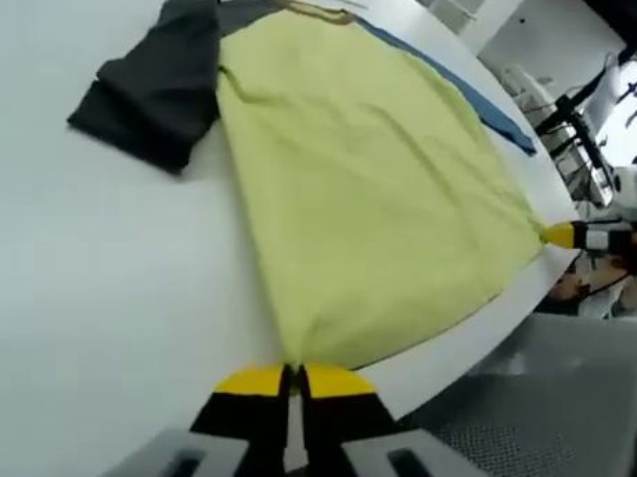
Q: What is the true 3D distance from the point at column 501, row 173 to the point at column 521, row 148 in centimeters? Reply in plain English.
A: Going straight from the point at column 501, row 173 to the point at column 521, row 148 covers 19.0cm.
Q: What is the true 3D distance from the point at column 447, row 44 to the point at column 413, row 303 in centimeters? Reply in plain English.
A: Going straight from the point at column 447, row 44 to the point at column 413, row 303 covers 70.6cm.
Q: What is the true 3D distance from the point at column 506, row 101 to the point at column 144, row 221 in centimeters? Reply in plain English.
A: Going straight from the point at column 506, row 101 to the point at column 144, row 221 covers 77.7cm.
